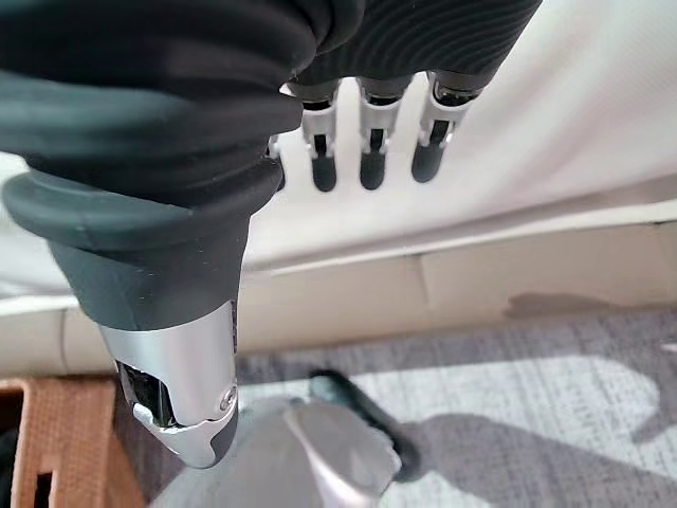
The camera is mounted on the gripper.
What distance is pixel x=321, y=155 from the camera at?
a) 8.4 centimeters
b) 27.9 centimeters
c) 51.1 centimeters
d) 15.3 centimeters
d) 15.3 centimeters

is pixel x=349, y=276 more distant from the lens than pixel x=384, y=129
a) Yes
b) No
a) Yes

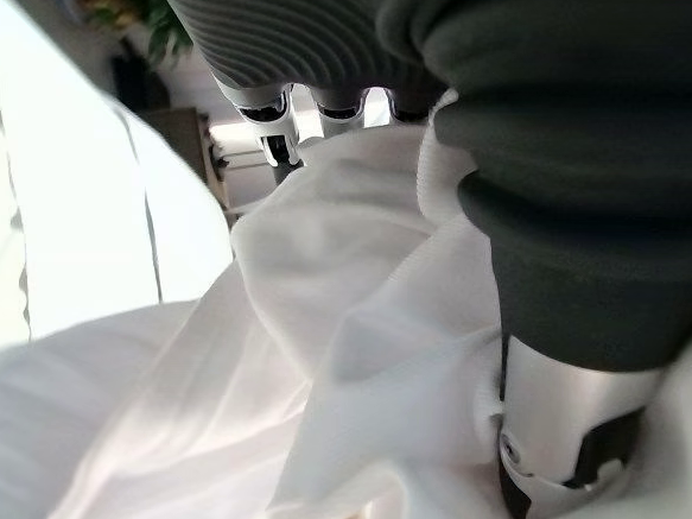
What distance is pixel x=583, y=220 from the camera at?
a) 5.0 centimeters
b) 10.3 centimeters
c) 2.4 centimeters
a) 5.0 centimeters

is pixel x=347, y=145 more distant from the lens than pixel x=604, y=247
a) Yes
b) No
a) Yes

